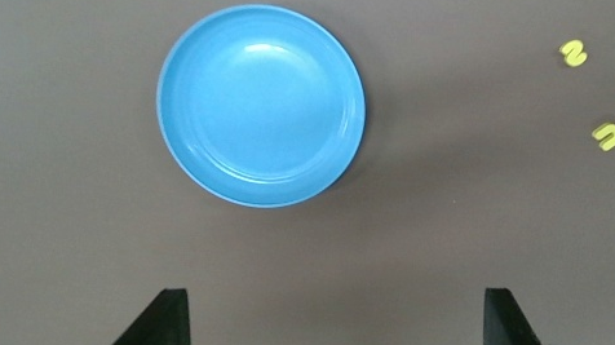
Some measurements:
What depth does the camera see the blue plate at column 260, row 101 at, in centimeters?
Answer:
49.6 centimeters
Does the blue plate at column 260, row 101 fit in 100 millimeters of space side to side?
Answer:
No
